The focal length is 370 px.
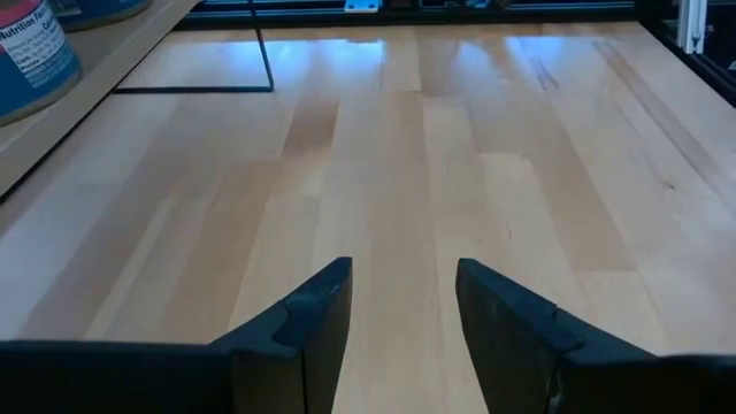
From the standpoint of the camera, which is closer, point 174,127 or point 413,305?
point 413,305

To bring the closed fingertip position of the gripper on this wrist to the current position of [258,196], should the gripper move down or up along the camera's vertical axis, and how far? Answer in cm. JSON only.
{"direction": "up", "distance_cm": 3.3}

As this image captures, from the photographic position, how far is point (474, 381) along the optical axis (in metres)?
0.21

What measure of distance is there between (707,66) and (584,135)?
22.1cm

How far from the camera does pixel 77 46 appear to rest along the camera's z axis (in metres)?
0.20

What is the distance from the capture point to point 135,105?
415mm

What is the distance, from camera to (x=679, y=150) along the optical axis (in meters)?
0.34

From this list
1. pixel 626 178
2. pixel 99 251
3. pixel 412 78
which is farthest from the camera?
pixel 412 78

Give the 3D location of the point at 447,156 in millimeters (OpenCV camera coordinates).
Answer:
(70, -50, 339)

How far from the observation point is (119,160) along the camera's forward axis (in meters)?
0.35

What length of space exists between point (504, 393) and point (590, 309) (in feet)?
0.64

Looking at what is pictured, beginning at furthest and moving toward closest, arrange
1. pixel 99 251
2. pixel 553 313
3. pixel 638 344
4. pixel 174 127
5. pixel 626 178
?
pixel 174 127 > pixel 626 178 > pixel 99 251 > pixel 638 344 > pixel 553 313

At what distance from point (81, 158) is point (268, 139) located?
18.0cm

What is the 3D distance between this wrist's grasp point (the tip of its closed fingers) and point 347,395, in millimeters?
130

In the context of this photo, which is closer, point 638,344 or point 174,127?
point 638,344

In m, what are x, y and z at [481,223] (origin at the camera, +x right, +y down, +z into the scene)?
(0.084, 0.009, 0.286)

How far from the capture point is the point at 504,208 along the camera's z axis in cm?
29.5

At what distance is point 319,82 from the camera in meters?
0.44

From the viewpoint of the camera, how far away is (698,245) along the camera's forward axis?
10.44 inches

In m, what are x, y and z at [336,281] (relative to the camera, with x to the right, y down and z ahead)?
(-0.008, 0.016, 0.086)

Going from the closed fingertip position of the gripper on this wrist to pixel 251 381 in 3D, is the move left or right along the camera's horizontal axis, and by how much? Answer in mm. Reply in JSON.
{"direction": "left", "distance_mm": 22}

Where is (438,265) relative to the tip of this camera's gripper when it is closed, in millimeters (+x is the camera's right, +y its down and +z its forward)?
(37, 18, 152)

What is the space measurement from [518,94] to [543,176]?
13.1 centimetres

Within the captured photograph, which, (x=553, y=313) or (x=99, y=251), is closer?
(x=553, y=313)

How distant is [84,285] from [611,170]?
0.42 m

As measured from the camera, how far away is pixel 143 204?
0.31m

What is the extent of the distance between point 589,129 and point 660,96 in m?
0.11
